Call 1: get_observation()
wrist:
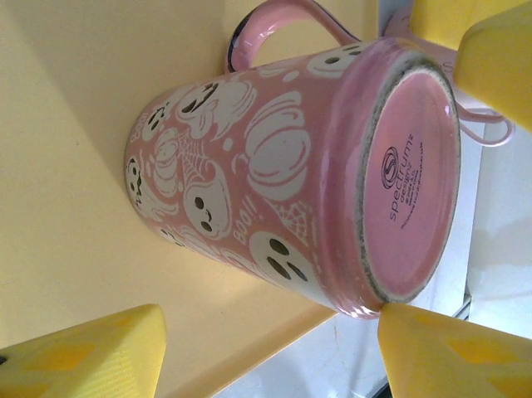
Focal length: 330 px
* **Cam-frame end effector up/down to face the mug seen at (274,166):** up
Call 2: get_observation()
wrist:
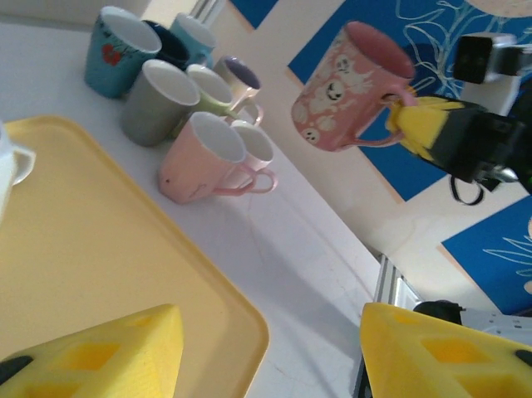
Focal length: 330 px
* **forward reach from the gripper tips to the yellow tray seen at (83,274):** 7.1 inches
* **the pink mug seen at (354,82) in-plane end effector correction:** right by 3.2 inches, up by 1.5 inches
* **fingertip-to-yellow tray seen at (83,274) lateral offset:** left by 7.1 inches
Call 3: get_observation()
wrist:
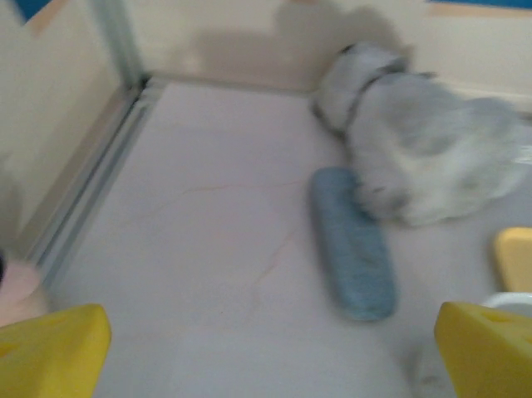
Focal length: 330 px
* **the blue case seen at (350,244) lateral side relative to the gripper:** right
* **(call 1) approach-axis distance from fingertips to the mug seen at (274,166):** 0.3 inches
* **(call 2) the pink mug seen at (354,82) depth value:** 12.3 inches
